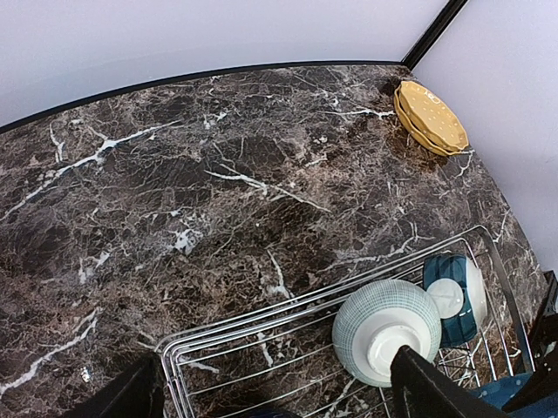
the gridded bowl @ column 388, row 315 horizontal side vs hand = right
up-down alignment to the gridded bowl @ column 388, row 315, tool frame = down 0.088 m
